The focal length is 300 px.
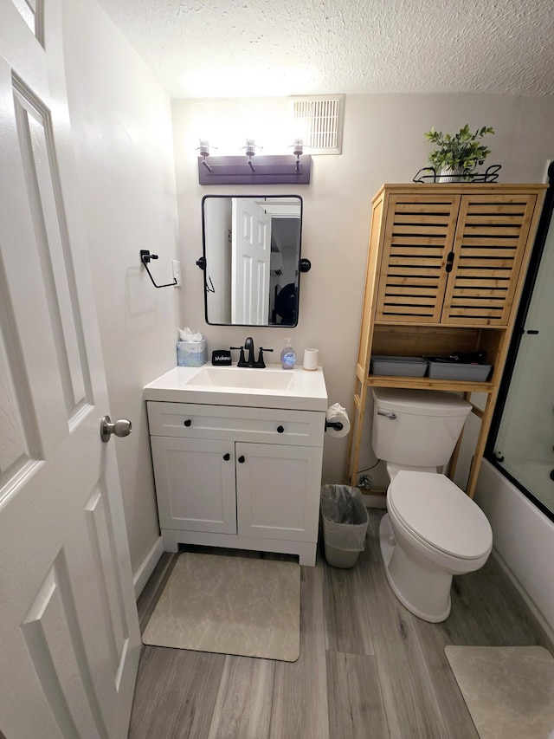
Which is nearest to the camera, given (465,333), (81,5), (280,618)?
(81,5)

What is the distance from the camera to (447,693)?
1072 millimetres

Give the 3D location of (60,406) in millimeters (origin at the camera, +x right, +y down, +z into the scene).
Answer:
(-421, 72, 589)

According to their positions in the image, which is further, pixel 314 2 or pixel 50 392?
pixel 314 2

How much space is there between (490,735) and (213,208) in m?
2.39

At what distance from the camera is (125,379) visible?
3.99ft

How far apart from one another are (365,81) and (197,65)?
741 millimetres

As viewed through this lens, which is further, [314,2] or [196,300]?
[196,300]

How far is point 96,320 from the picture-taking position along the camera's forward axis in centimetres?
79

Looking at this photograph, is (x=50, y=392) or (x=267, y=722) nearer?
(x=50, y=392)

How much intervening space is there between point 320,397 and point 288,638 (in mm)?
978

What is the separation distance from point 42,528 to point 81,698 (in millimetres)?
454

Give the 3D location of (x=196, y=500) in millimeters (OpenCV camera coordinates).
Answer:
(-400, 645, 1496)

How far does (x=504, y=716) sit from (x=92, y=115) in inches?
94.6

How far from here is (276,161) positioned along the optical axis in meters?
1.54

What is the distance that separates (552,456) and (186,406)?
6.70 feet

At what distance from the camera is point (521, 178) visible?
1.48 metres

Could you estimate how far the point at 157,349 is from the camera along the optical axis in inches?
58.6

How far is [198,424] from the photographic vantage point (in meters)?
1.39

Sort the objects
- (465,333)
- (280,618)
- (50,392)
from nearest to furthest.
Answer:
(50,392) < (280,618) < (465,333)

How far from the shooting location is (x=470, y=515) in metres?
1.26

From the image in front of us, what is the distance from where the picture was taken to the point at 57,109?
63cm

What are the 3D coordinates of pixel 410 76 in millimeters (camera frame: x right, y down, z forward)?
(585, -1279, 1325)
